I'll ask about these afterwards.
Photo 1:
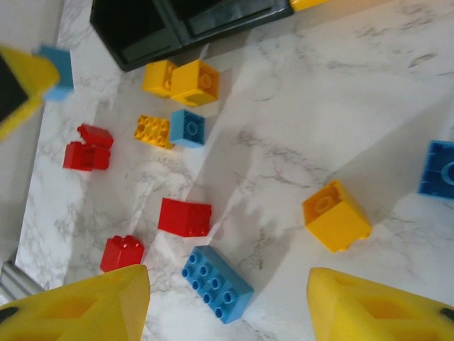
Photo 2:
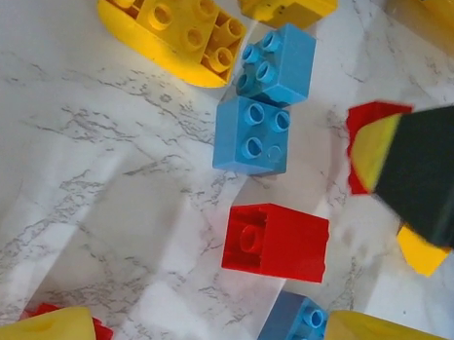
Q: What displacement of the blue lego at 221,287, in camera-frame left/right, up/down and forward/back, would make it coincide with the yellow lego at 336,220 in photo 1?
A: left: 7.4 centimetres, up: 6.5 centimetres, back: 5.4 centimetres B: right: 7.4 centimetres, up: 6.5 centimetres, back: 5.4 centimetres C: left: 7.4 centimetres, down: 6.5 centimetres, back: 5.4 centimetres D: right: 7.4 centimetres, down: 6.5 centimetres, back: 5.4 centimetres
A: B
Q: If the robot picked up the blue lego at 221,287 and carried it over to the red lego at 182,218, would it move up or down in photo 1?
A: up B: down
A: A
